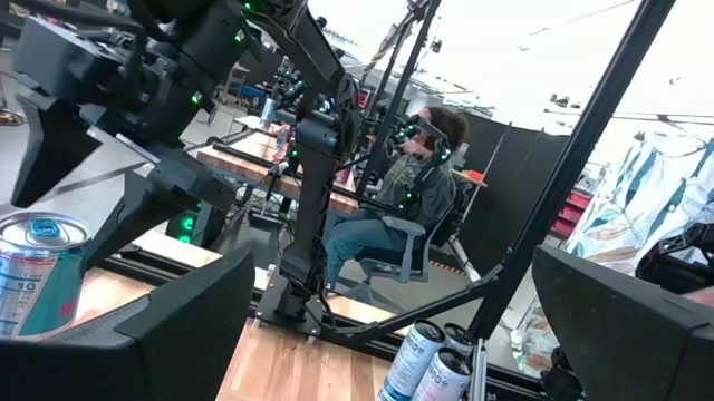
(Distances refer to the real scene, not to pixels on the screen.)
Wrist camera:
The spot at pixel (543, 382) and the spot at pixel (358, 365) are 45 cm apart.
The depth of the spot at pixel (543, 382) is 81 cm.
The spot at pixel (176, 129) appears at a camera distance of 28 cm.
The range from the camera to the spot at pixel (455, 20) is 480 cm.
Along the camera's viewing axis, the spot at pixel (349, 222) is 195 cm out.
